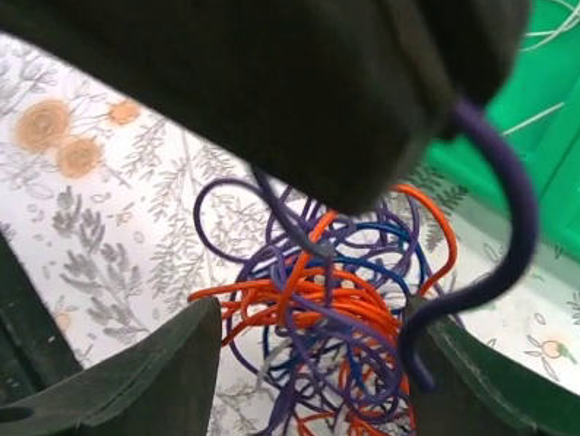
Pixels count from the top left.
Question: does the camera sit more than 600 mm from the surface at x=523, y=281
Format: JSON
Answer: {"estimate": false}

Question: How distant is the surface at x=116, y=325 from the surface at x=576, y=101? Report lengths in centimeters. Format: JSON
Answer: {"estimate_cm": 24.1}

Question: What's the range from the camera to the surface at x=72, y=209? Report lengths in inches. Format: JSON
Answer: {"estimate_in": 13.4}

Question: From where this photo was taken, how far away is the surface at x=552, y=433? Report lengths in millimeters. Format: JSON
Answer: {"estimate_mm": 61}

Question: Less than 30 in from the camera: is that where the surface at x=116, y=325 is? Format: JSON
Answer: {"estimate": true}

